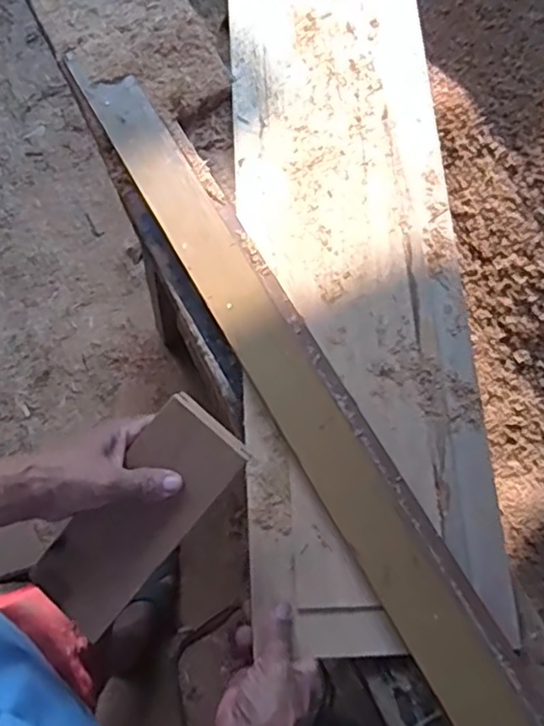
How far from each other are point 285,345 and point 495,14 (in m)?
0.631

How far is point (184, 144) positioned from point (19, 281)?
899 millimetres

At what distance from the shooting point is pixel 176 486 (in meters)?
0.549

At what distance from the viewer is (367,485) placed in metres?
0.638

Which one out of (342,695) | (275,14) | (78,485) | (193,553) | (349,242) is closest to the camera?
(78,485)

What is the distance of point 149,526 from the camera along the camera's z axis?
562 millimetres

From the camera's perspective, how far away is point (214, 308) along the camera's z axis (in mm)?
685

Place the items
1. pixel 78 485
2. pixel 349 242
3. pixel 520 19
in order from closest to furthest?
1. pixel 78 485
2. pixel 349 242
3. pixel 520 19

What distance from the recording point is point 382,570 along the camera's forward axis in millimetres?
620

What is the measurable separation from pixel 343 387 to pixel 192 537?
30.98 inches

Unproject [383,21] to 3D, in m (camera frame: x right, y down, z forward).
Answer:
(0.144, -0.441, 0.803)

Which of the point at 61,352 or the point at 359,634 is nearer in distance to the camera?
the point at 359,634

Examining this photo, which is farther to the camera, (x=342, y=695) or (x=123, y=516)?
(x=342, y=695)

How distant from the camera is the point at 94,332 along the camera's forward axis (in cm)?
141.7

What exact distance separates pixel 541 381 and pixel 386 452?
1.325 ft

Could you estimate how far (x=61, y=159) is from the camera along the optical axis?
5.180ft

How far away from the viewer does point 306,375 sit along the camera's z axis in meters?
0.657

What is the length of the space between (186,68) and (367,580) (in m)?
0.606

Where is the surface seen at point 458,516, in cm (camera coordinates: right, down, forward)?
(17.9, 14.5, 65.0)

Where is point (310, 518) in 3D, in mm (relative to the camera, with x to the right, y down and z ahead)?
(36, 147, 642)

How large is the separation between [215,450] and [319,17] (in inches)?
22.97

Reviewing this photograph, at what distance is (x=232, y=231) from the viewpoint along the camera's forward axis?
70.7 cm

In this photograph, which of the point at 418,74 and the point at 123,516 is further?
the point at 418,74
